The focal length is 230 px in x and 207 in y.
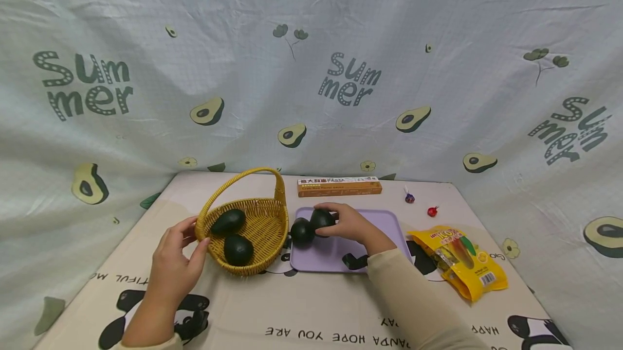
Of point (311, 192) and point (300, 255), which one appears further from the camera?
point (311, 192)

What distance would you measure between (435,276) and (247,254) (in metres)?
0.45

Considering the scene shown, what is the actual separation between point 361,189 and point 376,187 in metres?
0.05

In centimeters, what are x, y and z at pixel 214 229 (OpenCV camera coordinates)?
(-25.1, 15.1, 58.7)

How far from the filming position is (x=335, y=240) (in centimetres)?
61.5

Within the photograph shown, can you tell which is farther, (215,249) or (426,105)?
(426,105)

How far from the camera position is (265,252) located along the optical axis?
57.7cm

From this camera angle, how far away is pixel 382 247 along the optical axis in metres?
0.49

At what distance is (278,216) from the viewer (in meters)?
0.67

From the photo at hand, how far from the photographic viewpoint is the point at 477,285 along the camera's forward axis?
0.51m

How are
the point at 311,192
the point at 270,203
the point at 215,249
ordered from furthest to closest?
the point at 311,192, the point at 270,203, the point at 215,249

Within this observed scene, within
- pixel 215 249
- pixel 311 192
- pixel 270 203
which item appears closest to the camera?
pixel 215 249

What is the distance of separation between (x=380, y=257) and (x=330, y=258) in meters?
0.16

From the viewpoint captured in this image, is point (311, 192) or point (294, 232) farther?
point (311, 192)

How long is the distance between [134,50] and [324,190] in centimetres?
57.7

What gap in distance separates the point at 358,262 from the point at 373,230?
82 mm

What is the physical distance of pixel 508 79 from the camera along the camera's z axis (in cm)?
57.1

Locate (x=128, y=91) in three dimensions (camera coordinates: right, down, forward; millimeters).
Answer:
(-393, -199, 494)

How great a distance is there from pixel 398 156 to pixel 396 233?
11.84 inches

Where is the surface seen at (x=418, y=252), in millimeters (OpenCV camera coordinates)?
(268, 220, 596)

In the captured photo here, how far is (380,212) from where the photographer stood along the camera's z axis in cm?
71.7

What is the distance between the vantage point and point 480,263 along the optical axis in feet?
1.76

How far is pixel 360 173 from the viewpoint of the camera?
0.85 metres
